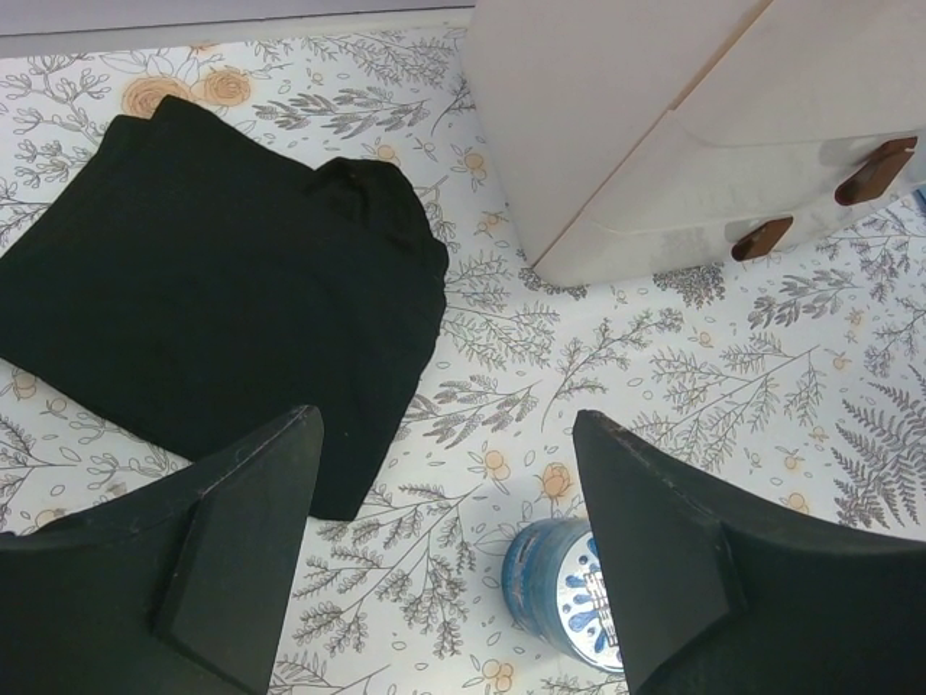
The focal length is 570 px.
Question: Quick sanity check: is the black cloth near (210, 285) closer than 8 centimetres to the end effector tips?
Answer: No

